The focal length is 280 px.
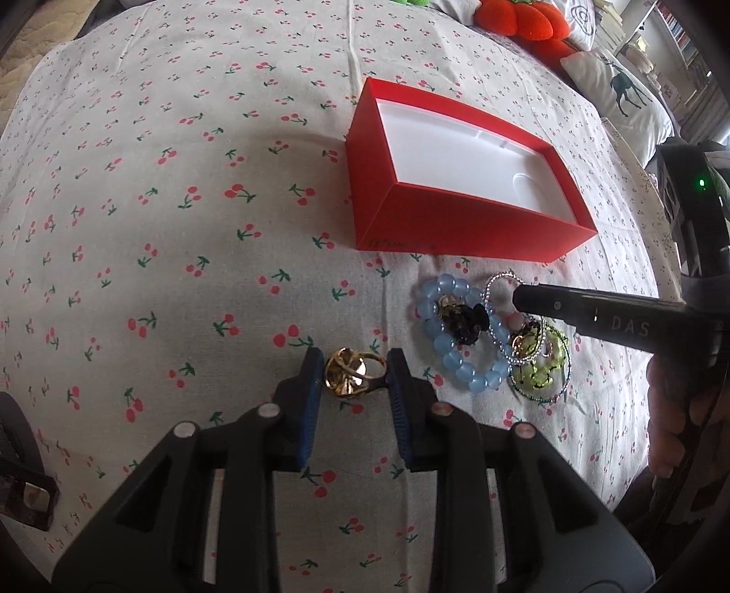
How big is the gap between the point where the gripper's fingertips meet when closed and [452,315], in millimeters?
65

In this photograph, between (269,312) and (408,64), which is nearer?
(269,312)

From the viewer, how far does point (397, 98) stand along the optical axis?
14.8 centimetres

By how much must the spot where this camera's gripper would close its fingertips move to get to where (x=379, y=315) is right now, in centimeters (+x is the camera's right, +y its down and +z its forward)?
(1.4, -2.0, 1.4)

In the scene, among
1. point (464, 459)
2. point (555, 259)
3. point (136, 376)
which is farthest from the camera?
point (555, 259)

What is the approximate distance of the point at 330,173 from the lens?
0.164m

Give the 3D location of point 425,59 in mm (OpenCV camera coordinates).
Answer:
(89, -279, 251)

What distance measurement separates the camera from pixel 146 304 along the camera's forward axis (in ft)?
0.369

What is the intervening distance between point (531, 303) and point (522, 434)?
0.366 feet

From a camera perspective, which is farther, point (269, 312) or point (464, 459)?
point (269, 312)

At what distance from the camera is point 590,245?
0.226 meters

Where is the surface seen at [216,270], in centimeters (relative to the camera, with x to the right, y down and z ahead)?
(-6.7, -0.9, 12.6)

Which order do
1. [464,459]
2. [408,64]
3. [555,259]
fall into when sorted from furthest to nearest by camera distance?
[408,64], [555,259], [464,459]

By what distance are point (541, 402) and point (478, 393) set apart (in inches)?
2.32

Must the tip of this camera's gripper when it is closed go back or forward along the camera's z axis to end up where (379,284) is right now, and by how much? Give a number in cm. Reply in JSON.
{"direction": "forward", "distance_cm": 1.9}

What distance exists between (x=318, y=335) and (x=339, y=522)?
95mm

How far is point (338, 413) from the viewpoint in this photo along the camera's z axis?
4.79 inches

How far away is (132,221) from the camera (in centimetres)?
12.1

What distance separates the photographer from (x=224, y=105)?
0.538 ft

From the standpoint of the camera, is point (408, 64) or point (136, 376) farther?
point (408, 64)

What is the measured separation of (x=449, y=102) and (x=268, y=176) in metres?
0.128

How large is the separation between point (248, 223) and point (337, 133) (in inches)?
3.78

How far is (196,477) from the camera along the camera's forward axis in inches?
2.06

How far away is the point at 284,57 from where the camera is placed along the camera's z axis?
0.195 metres

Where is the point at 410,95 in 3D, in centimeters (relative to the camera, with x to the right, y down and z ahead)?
(3.7, -12.3, 14.6)

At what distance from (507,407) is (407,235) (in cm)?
12.2

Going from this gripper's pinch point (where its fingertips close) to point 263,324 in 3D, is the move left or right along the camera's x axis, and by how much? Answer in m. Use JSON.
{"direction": "left", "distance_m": 0.042}
